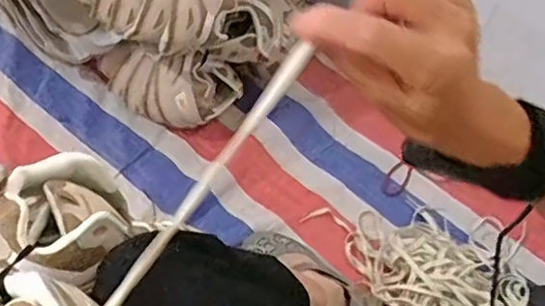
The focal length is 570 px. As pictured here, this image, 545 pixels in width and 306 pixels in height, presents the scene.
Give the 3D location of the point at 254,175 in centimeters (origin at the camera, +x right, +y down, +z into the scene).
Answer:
(-3.1, 3.6, 89.7)

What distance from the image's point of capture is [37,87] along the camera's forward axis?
1.002 meters

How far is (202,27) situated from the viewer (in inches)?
30.02

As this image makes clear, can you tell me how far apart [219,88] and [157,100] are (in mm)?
113

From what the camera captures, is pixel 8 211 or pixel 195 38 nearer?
pixel 8 211

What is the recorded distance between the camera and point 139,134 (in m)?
0.947

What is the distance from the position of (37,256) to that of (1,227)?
0.120 ft

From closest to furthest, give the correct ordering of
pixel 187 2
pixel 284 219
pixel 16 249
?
pixel 16 249
pixel 187 2
pixel 284 219

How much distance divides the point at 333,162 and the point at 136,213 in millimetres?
323

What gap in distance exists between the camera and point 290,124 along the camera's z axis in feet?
3.085

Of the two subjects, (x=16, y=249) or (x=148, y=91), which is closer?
(x=16, y=249)

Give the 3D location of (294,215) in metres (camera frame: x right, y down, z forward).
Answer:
(0.032, 0.096, 0.876)

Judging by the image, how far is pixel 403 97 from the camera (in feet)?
0.934

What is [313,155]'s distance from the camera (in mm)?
928

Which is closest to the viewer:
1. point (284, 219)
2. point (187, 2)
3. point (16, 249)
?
point (16, 249)

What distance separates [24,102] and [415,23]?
88.3cm

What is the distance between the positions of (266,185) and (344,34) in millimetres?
643

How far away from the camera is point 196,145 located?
3.075 ft

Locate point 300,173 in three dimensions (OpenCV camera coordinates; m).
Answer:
(0.043, 0.033, 0.915)

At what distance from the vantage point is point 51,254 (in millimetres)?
437

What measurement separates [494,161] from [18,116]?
86.6 cm

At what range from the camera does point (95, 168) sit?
20.68 inches

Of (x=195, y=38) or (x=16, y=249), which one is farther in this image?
(x=195, y=38)
